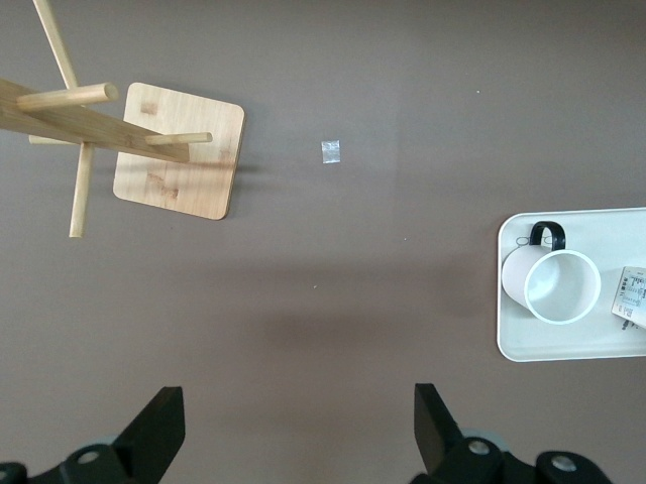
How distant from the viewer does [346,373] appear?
581mm

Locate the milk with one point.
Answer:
(634, 294)

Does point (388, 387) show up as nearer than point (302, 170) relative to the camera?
No

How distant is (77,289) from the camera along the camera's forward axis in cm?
56.6

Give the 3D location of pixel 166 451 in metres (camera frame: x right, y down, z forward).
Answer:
(-0.055, 0.071, 0.134)

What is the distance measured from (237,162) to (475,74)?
1.134 feet

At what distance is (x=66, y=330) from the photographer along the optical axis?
1.883 ft

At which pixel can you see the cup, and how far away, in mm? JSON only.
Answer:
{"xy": [554, 283], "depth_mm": 563}

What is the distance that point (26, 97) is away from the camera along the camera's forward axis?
0.781ft

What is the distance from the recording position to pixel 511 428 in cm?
59.1

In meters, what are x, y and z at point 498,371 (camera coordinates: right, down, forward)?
(0.256, 0.187, 0.580)

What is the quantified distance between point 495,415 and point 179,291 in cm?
50.7

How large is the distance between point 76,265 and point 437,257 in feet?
1.708

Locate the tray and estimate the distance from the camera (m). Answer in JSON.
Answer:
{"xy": [526, 346], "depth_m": 0.572}

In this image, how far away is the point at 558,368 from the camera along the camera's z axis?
579 millimetres

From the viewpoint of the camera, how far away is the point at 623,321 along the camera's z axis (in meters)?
0.570

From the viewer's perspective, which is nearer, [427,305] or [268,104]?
[268,104]

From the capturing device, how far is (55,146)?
1.772 feet

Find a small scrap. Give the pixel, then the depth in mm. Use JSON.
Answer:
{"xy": [331, 149], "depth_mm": 539}

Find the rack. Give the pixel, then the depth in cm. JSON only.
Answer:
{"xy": [178, 152], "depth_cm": 49.7}

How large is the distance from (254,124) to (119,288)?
30.7 cm

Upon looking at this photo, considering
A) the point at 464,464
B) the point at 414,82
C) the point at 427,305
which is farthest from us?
the point at 427,305
